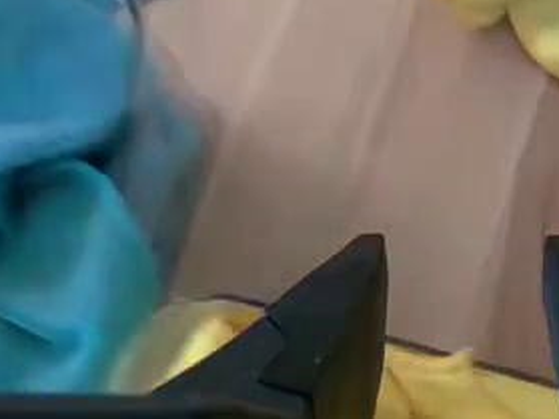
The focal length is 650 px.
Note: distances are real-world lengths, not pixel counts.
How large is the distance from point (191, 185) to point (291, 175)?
50 millimetres

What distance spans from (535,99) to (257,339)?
0.261 metres

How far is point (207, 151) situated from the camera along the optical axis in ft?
1.099

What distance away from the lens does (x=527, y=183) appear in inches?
11.29

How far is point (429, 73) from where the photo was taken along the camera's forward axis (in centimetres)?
30.9

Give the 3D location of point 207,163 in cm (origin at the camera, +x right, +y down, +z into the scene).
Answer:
(-3.4, -2.3, 33.3)

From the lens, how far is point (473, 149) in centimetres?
29.7

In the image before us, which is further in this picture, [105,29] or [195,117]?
[195,117]

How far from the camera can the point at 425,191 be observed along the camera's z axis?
0.984 ft

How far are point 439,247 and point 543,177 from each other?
59 millimetres

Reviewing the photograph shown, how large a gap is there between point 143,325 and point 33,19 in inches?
4.59

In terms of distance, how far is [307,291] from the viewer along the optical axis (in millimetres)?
83

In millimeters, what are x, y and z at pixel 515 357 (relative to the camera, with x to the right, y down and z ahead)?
(104, 66, 277)

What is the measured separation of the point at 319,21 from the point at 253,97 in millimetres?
52

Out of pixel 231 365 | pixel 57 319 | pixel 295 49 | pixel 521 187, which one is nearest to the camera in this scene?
pixel 231 365

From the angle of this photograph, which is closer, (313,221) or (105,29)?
(105,29)

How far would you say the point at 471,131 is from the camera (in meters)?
0.298

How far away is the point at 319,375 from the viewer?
0.063 meters

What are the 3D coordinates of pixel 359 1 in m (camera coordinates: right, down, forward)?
(0.041, -0.107, 0.326)

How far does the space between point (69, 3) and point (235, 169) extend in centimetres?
11.0

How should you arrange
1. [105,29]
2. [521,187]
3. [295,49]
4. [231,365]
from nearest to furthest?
[231,365]
[105,29]
[521,187]
[295,49]

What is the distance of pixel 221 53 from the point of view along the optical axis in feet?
1.122
